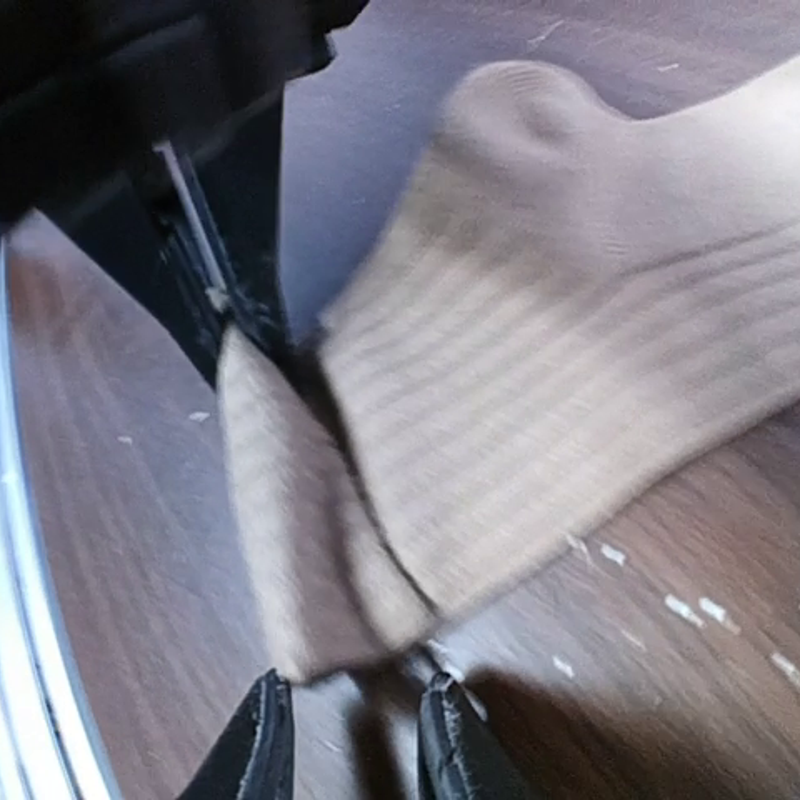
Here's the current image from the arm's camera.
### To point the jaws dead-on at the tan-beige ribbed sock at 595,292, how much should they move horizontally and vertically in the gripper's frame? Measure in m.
Shift 0.050 m right and 0.063 m up.

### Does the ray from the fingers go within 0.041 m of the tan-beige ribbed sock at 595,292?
No.

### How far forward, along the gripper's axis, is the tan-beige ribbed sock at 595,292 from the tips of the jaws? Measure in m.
About 0.047 m along the axis.

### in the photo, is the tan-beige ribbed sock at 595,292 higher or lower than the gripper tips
In the photo, the tan-beige ribbed sock at 595,292 appears higher than the gripper tips.

